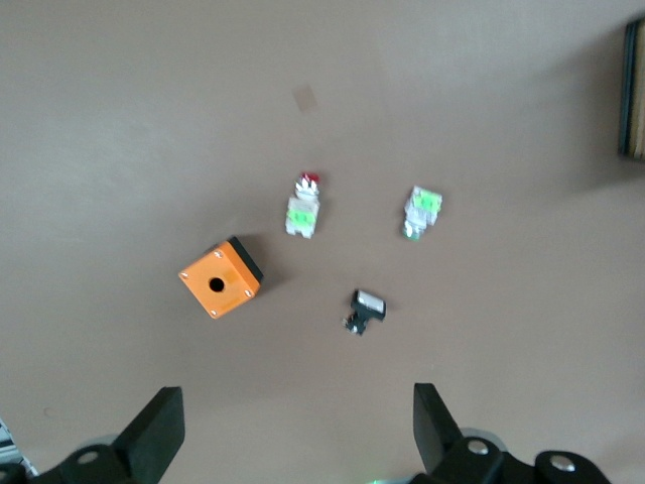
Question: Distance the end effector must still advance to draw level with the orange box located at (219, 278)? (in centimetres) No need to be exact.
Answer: about 36 centimetres

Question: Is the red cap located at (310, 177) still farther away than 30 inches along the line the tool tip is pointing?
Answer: no

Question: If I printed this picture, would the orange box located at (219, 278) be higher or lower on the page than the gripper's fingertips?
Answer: higher

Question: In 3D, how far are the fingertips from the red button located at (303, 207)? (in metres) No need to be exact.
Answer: about 0.36 metres

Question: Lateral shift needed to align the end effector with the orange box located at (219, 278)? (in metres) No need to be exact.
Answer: left: 0.13 metres

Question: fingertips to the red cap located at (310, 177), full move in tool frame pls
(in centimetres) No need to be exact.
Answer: left: 1 centimetre; up: 12 centimetres; forward: 35 centimetres

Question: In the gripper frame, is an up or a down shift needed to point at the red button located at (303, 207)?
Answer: up

